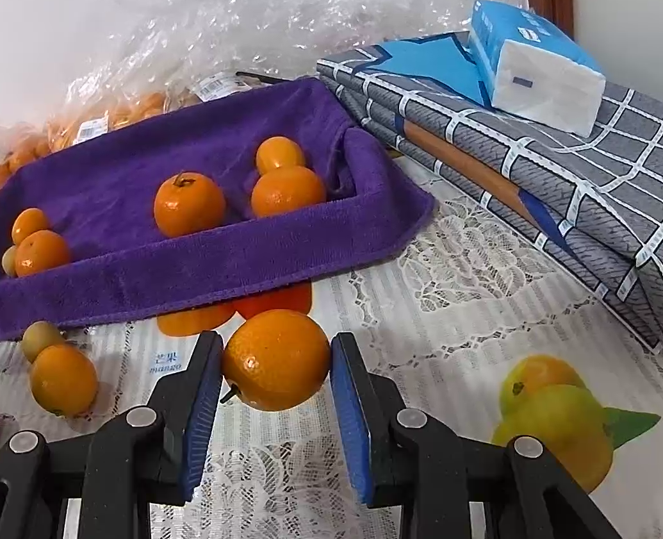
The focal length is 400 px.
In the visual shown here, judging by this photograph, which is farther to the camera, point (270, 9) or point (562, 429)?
point (270, 9)

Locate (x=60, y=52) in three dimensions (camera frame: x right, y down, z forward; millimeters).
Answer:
(-352, -288, 373)

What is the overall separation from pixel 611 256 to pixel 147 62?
0.482 m

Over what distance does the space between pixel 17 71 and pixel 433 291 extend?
58.6cm

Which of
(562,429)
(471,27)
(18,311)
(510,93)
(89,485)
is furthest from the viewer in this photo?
(471,27)

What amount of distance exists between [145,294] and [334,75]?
224mm

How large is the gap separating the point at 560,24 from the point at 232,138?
512 mm

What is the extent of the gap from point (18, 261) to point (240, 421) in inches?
7.21

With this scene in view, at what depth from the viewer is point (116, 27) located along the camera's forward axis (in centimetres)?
37.2

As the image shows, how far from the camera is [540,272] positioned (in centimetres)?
17.9

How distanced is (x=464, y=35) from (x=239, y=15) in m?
0.256

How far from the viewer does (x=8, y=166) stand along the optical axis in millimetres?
361

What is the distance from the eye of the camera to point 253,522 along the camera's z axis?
11.6 cm

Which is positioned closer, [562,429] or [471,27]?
[562,429]

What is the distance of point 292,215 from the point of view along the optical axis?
0.589 ft

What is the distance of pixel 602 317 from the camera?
0.154 m

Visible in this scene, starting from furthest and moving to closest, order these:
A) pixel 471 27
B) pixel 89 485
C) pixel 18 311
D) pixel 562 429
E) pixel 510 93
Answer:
1. pixel 471 27
2. pixel 510 93
3. pixel 18 311
4. pixel 562 429
5. pixel 89 485

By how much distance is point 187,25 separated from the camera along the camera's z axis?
1.245ft

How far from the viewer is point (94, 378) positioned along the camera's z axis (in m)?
0.153

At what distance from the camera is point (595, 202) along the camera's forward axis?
14.5 cm

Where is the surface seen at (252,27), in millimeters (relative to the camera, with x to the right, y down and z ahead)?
(-83, -275, 384)

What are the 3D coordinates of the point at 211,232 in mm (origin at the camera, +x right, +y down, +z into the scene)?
(-56, -17, 177)
